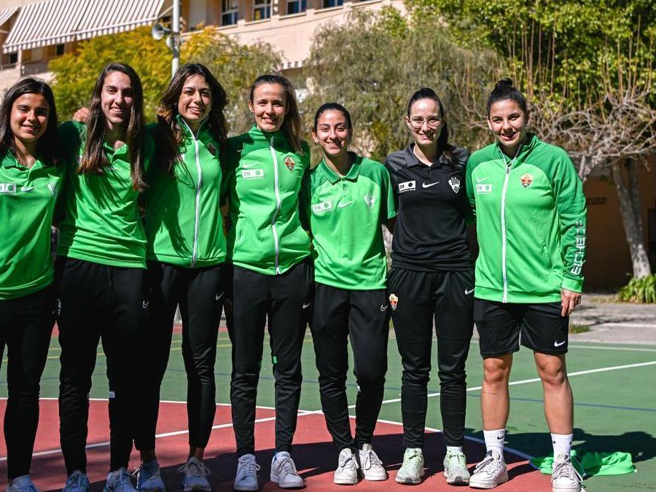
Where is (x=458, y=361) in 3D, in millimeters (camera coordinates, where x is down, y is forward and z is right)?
(683, 6205, 766)

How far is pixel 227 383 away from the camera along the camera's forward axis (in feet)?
35.3

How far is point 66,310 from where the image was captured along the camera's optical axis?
212 inches

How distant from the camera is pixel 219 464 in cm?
655

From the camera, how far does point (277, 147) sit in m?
6.13

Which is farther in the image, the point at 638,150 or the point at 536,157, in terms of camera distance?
the point at 638,150

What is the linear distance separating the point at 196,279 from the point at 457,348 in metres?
1.60

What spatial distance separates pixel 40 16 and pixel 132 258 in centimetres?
3796

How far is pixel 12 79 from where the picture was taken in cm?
4647

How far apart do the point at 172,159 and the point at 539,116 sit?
15706 millimetres

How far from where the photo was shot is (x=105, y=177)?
214 inches

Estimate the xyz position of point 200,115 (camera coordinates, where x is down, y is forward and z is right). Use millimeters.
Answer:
(-740, 5918, -721)

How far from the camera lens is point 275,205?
6.00 meters

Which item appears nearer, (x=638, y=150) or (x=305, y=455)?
(x=305, y=455)

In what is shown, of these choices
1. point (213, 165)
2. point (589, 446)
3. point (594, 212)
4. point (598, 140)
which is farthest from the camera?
point (594, 212)

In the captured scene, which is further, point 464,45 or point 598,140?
point 464,45

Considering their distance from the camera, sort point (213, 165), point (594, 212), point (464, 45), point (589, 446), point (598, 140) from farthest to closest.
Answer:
point (594, 212) → point (464, 45) → point (598, 140) → point (589, 446) → point (213, 165)

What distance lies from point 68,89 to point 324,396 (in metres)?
29.3

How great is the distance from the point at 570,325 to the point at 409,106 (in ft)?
45.0

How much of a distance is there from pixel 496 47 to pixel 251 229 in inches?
817

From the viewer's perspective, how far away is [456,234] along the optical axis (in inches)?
245

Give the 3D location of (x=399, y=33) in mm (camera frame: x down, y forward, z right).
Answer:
(-5212, 25818, 1744)

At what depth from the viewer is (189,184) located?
19.0 feet
